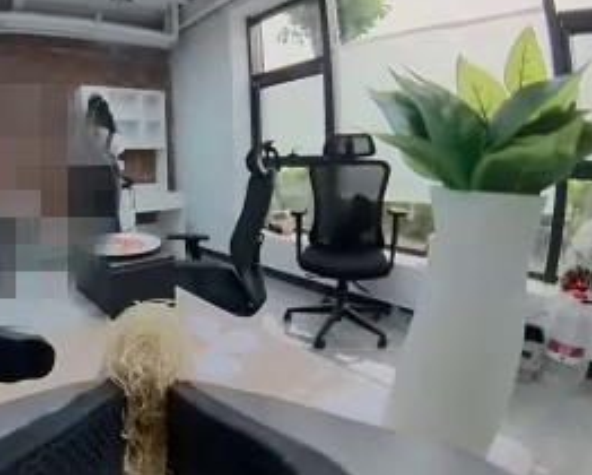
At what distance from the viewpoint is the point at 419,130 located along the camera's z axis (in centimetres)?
22.8

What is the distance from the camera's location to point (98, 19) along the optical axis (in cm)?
256.4

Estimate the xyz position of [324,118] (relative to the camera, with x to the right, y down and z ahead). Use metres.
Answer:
(0.275, -0.993, 2.934)

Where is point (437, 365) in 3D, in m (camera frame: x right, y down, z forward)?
(0.095, 0.081, 0.229)

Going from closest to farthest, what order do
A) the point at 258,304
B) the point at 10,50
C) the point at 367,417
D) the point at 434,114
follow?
the point at 434,114 < the point at 367,417 < the point at 258,304 < the point at 10,50

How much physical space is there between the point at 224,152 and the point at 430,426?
10.750ft

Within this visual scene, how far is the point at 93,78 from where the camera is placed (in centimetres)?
287.9

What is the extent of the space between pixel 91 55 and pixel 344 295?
3.29 metres

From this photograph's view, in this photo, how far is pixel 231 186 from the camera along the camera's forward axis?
328.9cm

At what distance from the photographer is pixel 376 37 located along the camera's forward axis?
257.4 centimetres

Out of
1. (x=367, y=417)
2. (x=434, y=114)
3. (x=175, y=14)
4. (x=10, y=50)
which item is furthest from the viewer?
(x=175, y=14)

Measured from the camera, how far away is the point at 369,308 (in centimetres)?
251.1

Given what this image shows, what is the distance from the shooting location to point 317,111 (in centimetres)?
297.5

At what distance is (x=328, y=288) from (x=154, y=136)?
2.38 metres

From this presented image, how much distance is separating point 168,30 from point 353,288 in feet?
10.47

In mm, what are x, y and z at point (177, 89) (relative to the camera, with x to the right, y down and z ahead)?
(-1257, -1711, 3529)

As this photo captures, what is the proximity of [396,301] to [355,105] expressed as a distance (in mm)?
1527

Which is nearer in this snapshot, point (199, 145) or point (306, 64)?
point (306, 64)

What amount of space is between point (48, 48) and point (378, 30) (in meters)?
3.04

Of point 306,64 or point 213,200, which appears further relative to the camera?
point 213,200

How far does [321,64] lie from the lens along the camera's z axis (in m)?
2.84

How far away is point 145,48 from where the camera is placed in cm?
328.1
